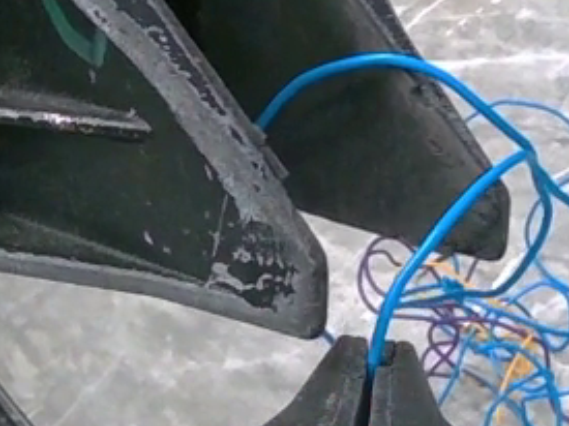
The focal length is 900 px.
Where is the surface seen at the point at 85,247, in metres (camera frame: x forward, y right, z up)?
(0.144, -0.030, -0.005)

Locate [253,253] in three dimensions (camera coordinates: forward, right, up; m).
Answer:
(0.121, -0.004, -0.005)

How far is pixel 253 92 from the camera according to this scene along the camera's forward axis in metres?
0.181

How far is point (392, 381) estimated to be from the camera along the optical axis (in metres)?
0.119

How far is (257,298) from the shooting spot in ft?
0.402

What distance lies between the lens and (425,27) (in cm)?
47.4

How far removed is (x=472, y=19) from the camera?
18.22 inches

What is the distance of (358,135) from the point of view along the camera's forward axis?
0.537 ft

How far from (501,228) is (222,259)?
50 millimetres

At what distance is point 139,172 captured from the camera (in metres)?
0.133

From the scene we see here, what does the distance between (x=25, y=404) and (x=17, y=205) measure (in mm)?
361

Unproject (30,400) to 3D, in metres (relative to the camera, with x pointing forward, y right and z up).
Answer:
(0.489, -0.131, -0.099)

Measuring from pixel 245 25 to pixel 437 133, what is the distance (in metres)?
0.048

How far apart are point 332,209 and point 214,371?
28.7 cm

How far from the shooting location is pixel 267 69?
0.579ft

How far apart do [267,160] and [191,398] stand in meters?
0.336

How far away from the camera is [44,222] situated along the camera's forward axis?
0.151m
